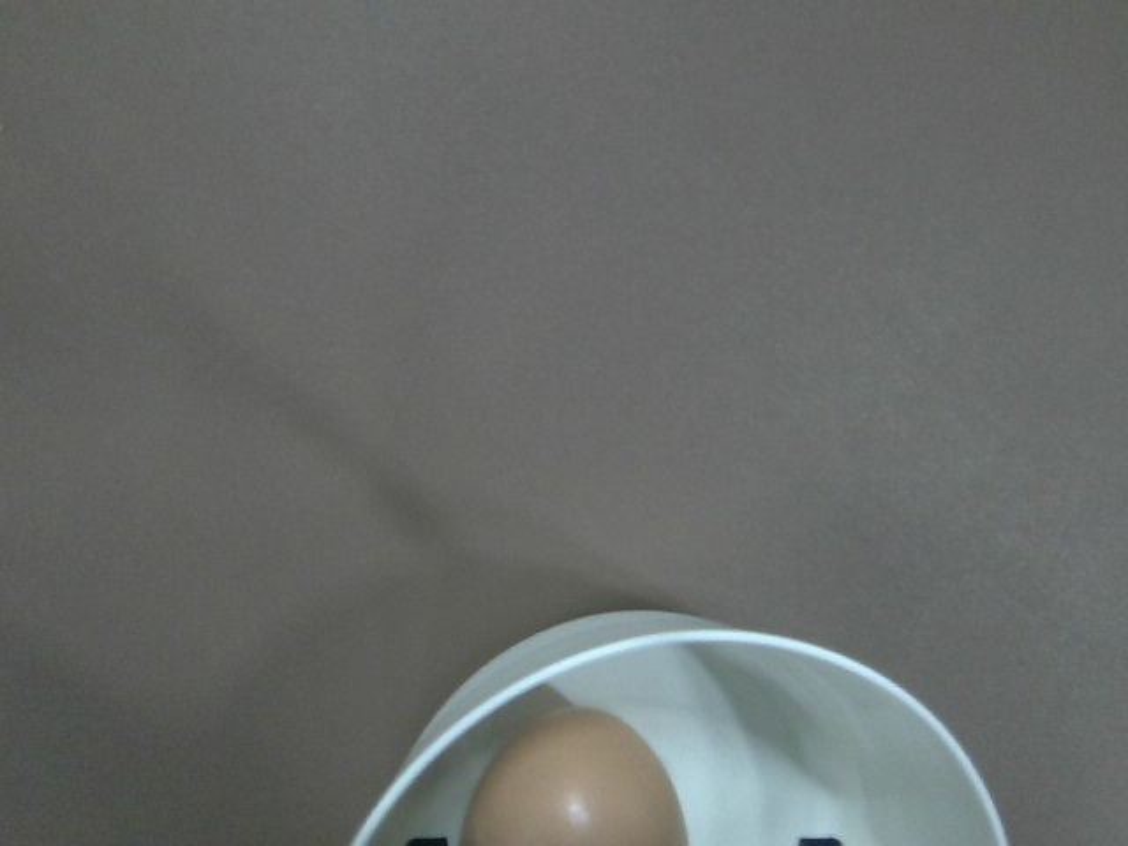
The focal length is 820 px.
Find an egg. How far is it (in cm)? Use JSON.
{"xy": [577, 779], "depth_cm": 13.9}
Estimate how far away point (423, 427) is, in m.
0.162
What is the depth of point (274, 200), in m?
0.154
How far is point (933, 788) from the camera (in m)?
0.145
